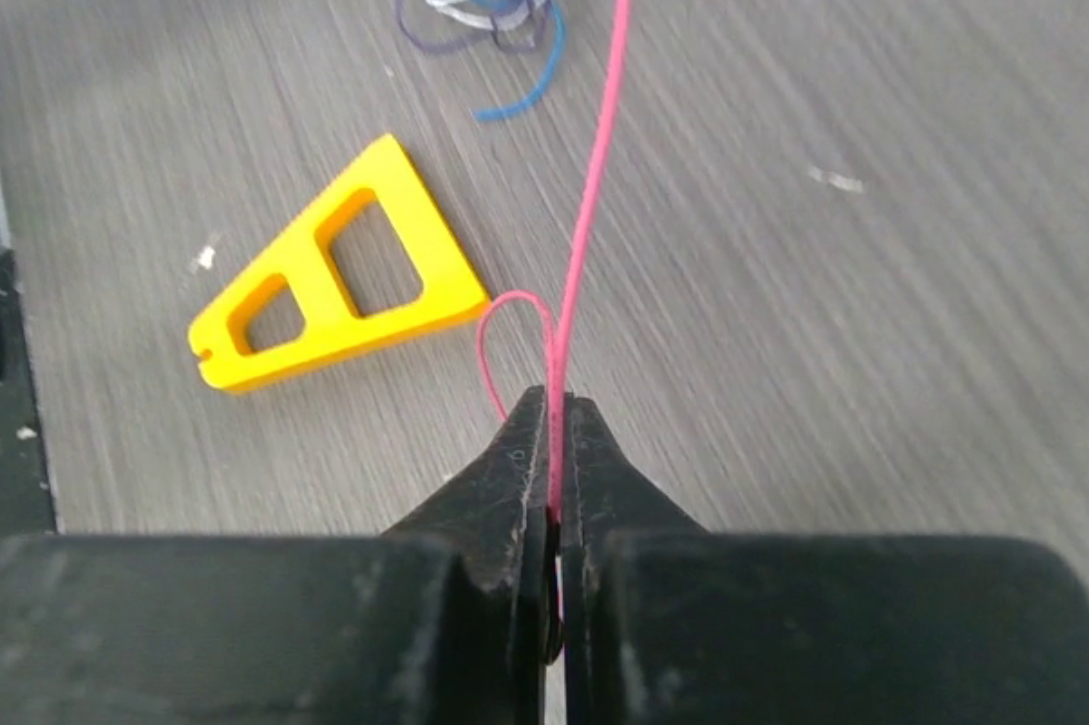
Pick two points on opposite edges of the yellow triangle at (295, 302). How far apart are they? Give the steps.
Physical span: about 12.4 cm
Opposite edges: (200, 357), (442, 219)
Span in pixels = sqrt((442 - 200)^2 + (357 - 219)^2) = 279 px
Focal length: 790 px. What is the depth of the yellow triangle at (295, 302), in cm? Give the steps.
Distance from the camera = focal length * physical span / span in pixels = 790 * 12.4 / 279 = 35.1 cm
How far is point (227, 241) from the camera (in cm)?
37.7
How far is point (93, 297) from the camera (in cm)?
38.2
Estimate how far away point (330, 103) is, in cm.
39.0
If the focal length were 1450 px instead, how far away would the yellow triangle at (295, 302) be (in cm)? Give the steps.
Distance from the camera = focal length * physical span / span in pixels = 1450 * 12.4 / 279 = 64.4 cm
